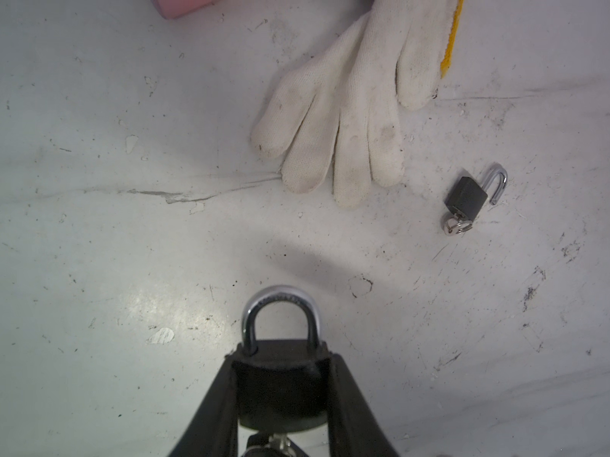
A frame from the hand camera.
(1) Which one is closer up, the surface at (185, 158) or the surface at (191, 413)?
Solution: The surface at (185, 158).
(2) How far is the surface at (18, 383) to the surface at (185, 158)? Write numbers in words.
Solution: Seven inches.
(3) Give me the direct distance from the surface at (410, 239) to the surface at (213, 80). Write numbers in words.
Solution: Eight inches.
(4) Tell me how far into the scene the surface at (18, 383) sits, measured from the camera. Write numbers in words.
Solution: Six inches.
